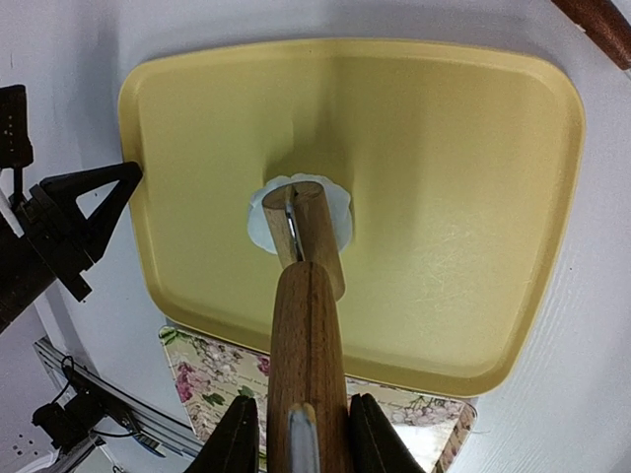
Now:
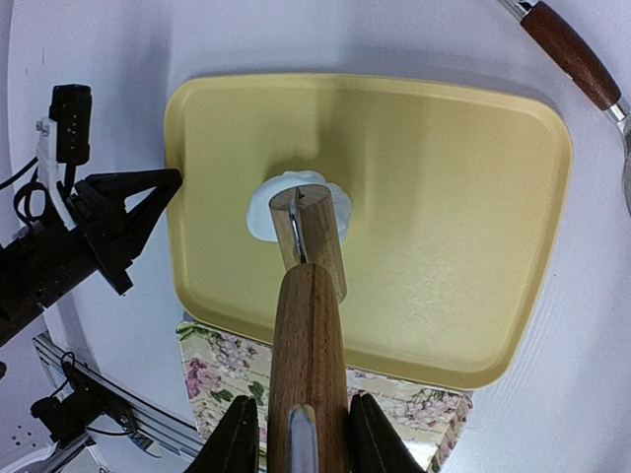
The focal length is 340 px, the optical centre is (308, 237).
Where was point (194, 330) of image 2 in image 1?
[178, 334]
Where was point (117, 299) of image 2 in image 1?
[102, 303]
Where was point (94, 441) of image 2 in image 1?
[103, 441]
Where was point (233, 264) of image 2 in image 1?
[206, 265]
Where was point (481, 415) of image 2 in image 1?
[489, 419]
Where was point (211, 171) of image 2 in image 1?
[173, 166]
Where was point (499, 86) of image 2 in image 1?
[495, 42]
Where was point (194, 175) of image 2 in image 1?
[156, 168]
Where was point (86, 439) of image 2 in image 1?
[95, 440]
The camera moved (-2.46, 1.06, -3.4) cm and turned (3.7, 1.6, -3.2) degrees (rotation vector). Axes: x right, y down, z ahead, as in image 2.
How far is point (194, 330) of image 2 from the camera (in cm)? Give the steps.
Same point in image 1: (178, 334)
Lens distortion: too large to triangulate
Depth ≈ 34.0 cm
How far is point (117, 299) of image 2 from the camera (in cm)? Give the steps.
Same point in image 1: (102, 303)
Lens distortion: too large to triangulate
Depth ≈ 38.3 cm
